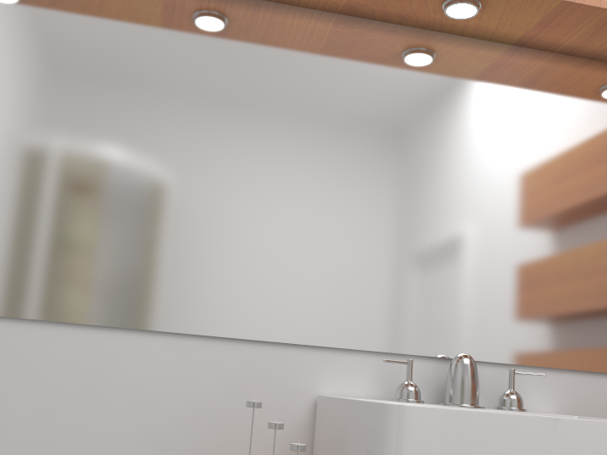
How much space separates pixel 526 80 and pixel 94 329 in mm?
1336

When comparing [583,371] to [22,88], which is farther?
[583,371]

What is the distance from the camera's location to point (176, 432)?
68.9 inches

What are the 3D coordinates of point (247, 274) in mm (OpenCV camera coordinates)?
(-139, 115, 1848)

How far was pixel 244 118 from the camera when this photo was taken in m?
1.92

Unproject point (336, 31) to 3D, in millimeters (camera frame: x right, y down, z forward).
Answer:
(86, -519, 2023)

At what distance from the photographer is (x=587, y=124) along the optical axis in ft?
7.00

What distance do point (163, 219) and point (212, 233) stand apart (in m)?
0.12

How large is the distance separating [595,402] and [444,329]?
0.47 metres

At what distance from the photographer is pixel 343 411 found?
61.8 inches

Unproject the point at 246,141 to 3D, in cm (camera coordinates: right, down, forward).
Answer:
(-15, -22, 191)

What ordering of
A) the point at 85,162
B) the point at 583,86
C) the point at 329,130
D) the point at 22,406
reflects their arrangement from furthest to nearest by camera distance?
the point at 583,86 → the point at 329,130 → the point at 85,162 → the point at 22,406

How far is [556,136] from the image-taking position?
2.10m

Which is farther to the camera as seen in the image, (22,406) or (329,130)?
(329,130)

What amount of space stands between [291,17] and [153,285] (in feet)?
2.60

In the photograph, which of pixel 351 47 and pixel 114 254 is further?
pixel 351 47

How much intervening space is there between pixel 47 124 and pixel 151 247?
0.39m

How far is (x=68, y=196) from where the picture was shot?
70.6 inches

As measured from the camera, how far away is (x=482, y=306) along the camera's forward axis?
196 cm

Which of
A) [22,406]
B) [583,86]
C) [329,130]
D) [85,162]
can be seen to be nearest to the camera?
[22,406]

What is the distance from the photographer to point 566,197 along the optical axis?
2075mm

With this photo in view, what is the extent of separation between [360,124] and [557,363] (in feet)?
2.68

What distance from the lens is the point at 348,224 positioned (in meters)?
1.93
